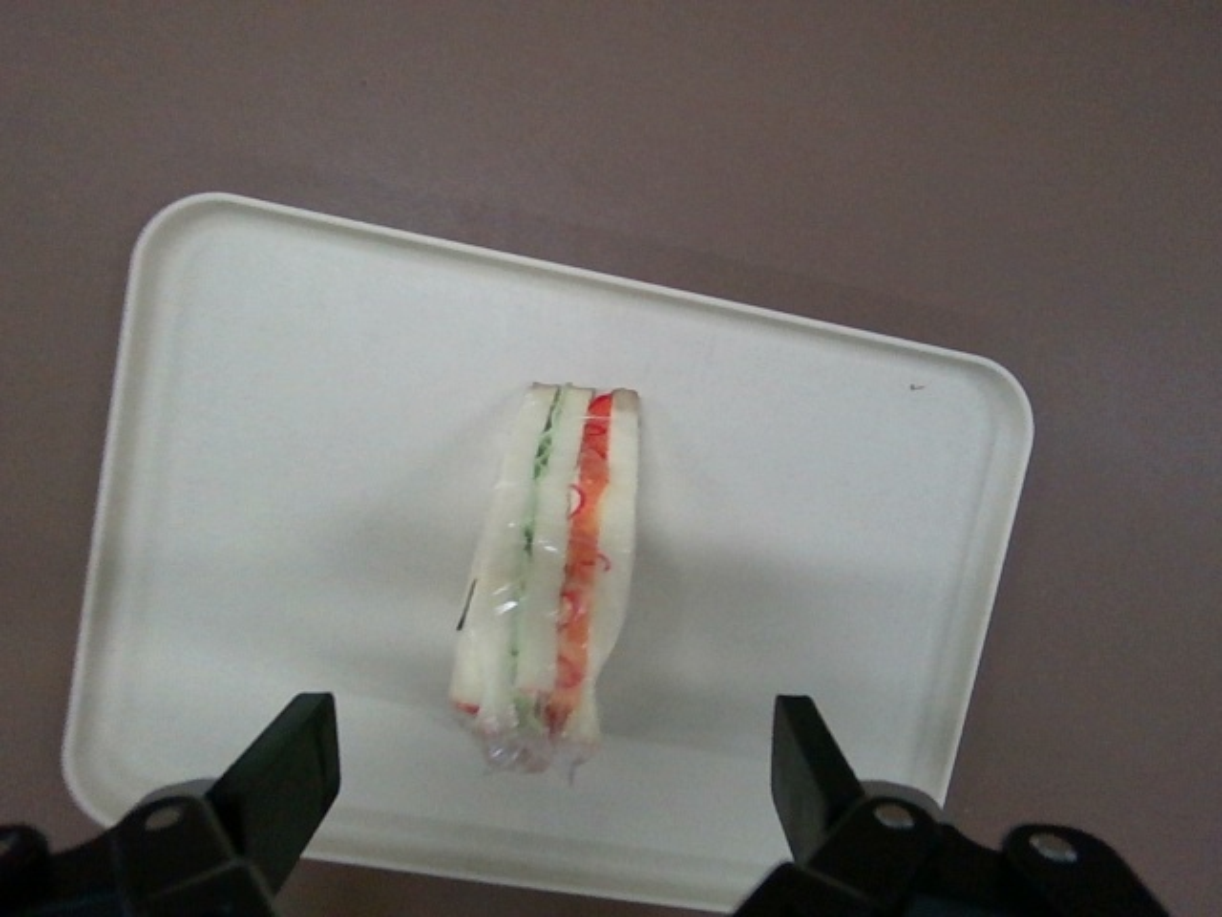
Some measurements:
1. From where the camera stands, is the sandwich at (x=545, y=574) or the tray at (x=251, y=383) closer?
sandwich
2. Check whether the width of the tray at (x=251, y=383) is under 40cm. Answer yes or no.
Yes
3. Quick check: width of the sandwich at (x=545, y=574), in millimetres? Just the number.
58
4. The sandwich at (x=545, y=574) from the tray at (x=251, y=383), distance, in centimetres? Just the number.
15.2
